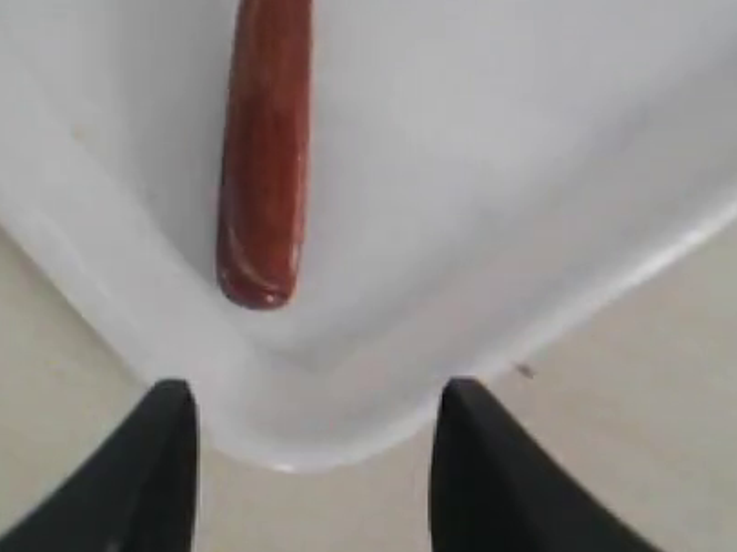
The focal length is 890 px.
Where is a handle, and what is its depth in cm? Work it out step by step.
Pixel: (266, 126)
Edge pixels: (233, 54), (309, 59)
Size in the image = √((309 - 233)² + (59 - 54)²) = 76 px
Actual size ≈ 1.3 cm
Depth = focal length × actual size / size in the image = 890 × 1.3 / 76 = 15.2 cm
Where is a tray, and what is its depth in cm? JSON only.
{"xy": [606, 24], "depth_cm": 15.5}
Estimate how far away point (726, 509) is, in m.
0.190
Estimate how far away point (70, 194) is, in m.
0.155
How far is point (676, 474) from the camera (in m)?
0.187
